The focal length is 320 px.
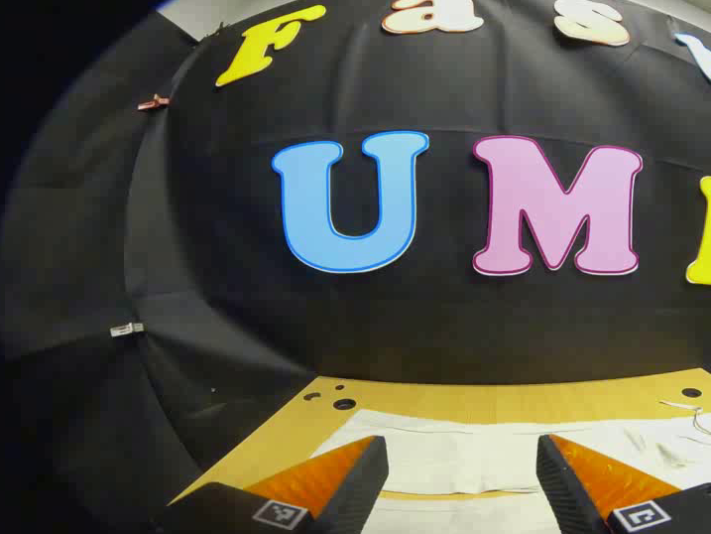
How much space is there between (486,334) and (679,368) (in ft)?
1.860

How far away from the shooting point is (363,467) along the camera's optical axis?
113mm

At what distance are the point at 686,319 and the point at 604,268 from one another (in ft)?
0.988

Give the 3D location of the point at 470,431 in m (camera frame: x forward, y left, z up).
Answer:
(0.495, -0.196, -0.353)

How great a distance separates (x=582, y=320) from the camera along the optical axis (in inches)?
20.97

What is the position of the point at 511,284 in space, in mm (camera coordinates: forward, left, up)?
(572, -306, -36)

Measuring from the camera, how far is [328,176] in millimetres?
643

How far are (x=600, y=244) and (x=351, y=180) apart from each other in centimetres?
52.5

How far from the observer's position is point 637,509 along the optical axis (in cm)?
3.6

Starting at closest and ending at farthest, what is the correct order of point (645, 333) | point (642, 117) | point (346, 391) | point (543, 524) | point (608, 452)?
point (543, 524) < point (608, 452) < point (642, 117) < point (645, 333) < point (346, 391)

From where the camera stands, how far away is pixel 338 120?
24.79 inches

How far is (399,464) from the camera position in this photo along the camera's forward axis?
43.2cm

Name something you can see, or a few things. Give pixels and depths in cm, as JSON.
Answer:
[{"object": "wooden table", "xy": [465, 401], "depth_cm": 62.5}, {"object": "white trousers", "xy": [465, 530], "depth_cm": 25.4}, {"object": "drawstring", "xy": [699, 414], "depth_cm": 27.8}]

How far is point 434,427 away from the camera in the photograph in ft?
1.749

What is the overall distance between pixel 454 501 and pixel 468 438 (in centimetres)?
17.3

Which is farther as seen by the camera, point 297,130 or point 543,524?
point 297,130

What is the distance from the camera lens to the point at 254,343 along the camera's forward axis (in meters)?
0.841

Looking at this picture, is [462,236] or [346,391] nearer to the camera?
[462,236]
